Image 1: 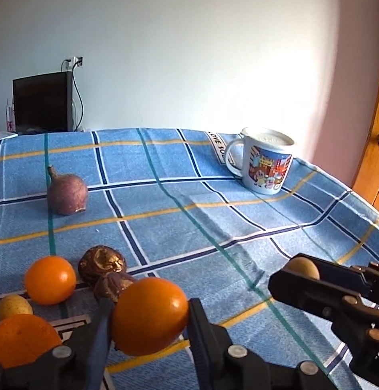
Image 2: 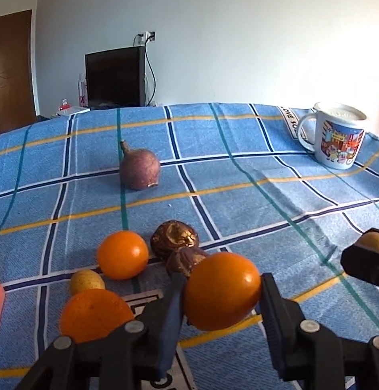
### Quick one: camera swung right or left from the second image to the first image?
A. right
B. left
A

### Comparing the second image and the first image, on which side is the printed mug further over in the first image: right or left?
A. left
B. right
A

